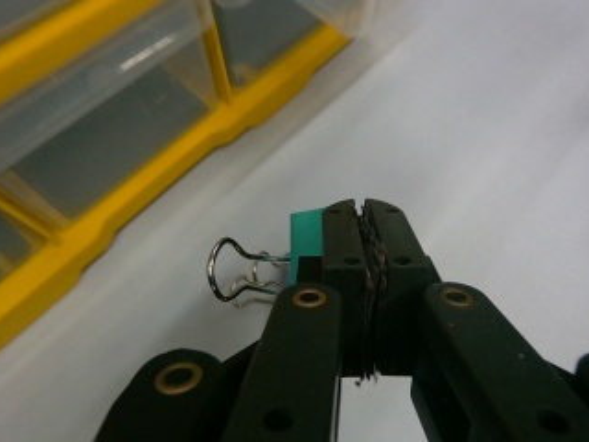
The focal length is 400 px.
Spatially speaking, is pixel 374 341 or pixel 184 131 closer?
pixel 374 341

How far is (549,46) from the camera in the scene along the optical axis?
0.30m

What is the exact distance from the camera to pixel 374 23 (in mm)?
308

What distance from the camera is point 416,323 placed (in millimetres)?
81

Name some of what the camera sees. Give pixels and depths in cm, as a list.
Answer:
- green binder clips (304, 242): 11.2 cm

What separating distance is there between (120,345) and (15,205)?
85 millimetres

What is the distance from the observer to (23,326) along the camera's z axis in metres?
0.21

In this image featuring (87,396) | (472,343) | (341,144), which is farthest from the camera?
(341,144)

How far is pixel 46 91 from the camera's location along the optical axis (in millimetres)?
150

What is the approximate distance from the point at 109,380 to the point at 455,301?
0.636 feet

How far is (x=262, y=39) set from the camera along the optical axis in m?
0.23

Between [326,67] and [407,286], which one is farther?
[326,67]

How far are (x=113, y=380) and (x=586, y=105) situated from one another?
354 millimetres

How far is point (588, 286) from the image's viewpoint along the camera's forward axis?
22.4 cm

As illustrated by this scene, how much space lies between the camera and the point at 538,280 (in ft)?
0.74

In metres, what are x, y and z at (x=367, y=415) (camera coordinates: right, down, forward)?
(0.037, 0.098, 0.199)

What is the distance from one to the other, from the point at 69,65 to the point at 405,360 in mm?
153

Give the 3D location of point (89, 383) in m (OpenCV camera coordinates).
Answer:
(-0.103, 0.082, 0.208)
